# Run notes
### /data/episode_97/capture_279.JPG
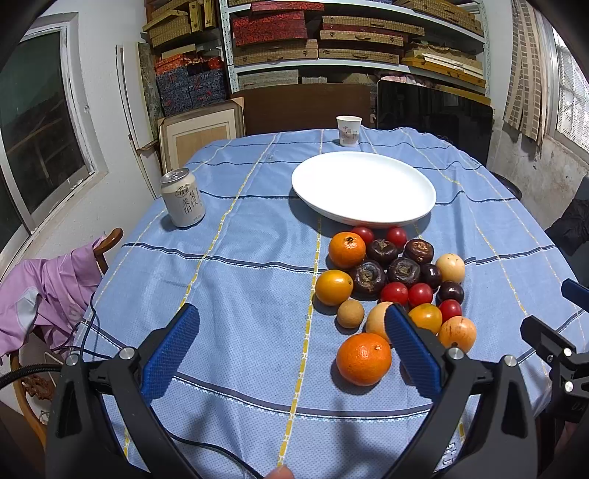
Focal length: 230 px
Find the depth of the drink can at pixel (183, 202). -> 332 mm
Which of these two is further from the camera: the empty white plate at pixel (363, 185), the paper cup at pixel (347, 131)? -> the paper cup
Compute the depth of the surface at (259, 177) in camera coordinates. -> 476 mm
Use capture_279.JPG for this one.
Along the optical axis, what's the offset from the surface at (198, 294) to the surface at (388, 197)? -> 118 mm
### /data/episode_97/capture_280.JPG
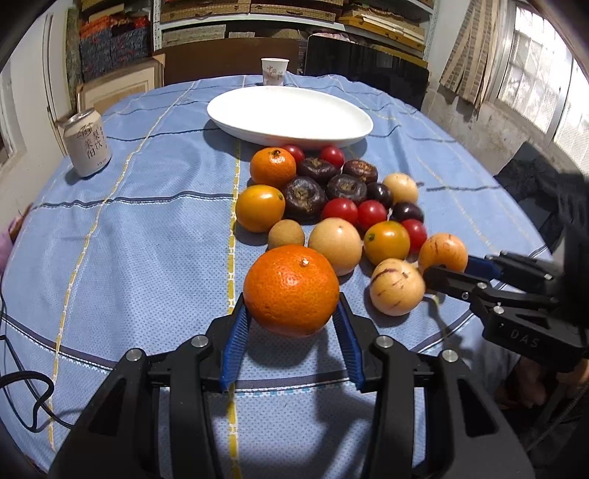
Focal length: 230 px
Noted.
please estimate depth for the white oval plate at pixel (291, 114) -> 347 mm
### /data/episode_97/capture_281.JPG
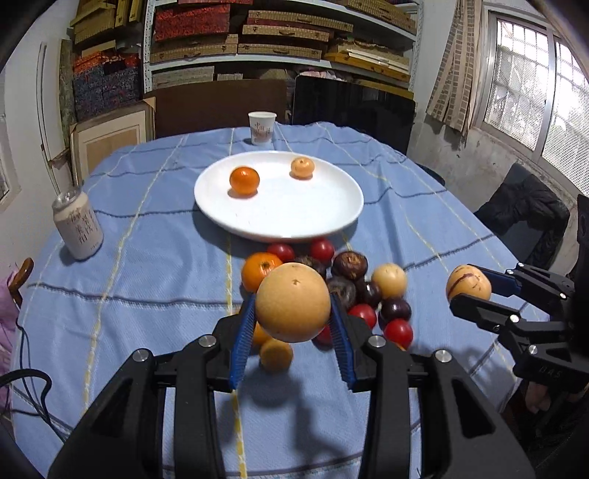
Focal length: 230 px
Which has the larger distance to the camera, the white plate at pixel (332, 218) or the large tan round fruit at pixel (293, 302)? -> the white plate
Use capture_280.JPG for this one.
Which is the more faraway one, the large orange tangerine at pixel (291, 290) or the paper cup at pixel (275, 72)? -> the paper cup
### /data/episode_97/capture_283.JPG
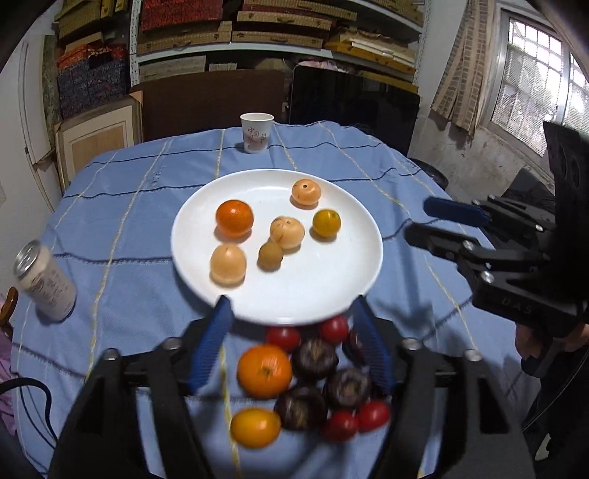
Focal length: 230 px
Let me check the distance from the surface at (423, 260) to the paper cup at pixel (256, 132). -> 400 mm
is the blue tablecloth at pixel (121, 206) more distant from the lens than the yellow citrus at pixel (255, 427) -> yep
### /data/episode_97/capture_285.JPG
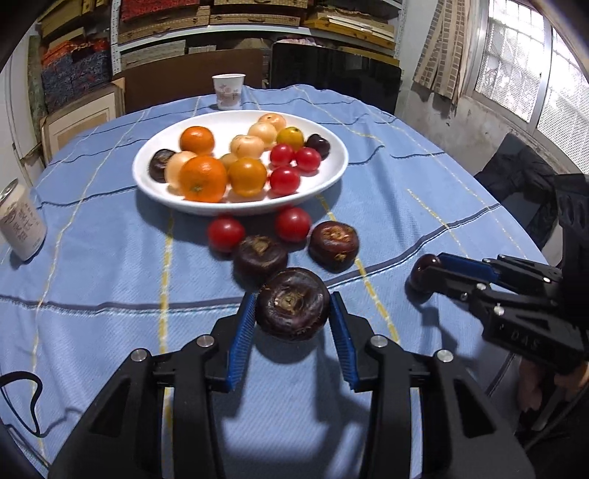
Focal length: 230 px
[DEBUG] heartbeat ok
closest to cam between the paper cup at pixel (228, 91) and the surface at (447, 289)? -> the surface at (447, 289)
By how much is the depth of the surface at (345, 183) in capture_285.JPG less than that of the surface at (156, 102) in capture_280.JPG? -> 139 mm
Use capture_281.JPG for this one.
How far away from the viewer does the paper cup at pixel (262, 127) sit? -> 517 mm
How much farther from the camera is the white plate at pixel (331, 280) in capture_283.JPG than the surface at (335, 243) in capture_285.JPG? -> 81 mm
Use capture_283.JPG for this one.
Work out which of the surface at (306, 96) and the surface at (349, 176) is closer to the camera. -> the surface at (349, 176)
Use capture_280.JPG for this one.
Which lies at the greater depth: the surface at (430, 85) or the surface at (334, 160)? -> the surface at (430, 85)
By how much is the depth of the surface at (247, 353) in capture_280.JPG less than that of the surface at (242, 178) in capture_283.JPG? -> 212 mm
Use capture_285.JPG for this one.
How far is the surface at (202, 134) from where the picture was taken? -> 233 mm
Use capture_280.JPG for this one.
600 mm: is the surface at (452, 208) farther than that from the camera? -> nope
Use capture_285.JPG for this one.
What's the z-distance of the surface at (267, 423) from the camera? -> 99 mm
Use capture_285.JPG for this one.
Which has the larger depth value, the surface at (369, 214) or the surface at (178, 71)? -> the surface at (178, 71)
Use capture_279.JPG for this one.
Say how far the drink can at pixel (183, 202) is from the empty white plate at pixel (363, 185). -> 322 mm
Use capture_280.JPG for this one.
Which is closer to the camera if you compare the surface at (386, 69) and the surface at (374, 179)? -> the surface at (374, 179)
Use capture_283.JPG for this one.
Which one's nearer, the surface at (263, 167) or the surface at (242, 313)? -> the surface at (242, 313)
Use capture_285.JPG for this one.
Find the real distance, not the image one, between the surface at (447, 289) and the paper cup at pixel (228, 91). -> 517 mm
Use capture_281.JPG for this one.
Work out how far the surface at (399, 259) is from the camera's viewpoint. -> 275 mm
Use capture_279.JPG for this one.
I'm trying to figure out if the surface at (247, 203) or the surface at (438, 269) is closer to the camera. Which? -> the surface at (438, 269)
